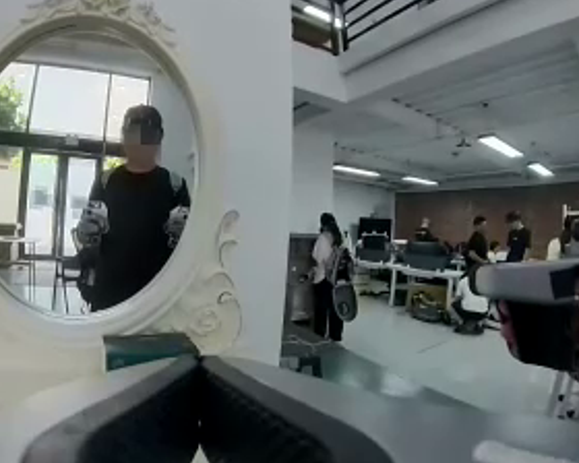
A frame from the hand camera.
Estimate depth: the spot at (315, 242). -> 3.8 m
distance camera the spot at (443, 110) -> 3.8 m
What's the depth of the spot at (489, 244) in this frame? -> 5.6 m
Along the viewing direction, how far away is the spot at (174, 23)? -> 0.5 m
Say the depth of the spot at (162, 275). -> 0.5 m
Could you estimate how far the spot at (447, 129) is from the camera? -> 4.5 m
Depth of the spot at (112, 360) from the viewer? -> 0.4 m
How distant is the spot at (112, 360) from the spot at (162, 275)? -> 0.2 m
